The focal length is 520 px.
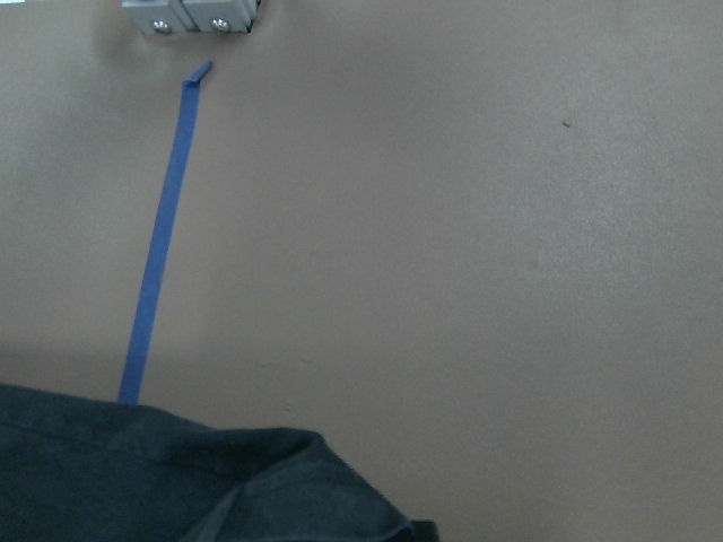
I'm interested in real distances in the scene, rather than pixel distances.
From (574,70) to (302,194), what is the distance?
0.460 feet

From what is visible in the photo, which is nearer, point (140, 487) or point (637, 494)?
point (637, 494)

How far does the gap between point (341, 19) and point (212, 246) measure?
135 millimetres

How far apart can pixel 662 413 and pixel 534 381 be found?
4.9 centimetres

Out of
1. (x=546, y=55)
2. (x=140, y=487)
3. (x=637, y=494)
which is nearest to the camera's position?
(x=637, y=494)

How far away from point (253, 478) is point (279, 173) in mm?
138

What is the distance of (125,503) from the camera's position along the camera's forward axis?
216 mm

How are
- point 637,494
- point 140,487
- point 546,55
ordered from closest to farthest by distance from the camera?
point 637,494, point 140,487, point 546,55

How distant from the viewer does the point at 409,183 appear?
243mm

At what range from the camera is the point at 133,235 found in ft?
0.85

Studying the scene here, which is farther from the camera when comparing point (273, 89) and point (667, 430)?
point (273, 89)

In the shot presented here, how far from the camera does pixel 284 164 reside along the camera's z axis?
255mm

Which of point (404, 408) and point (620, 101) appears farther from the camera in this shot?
point (620, 101)

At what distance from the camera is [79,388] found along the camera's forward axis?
0.791 ft

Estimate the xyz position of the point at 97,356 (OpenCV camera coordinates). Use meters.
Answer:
(-0.124, 0.041, 0.245)

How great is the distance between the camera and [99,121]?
280 mm

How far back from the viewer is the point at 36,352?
0.25m

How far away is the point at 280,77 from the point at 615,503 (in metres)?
0.24

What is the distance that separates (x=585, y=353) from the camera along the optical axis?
0.692 feet

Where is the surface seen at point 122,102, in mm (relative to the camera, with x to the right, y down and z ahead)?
(-129, -90, 281)

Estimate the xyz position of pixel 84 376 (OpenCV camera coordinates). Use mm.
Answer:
(-130, 50, 243)

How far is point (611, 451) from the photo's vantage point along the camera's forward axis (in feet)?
0.66

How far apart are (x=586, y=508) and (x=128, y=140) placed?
272 mm
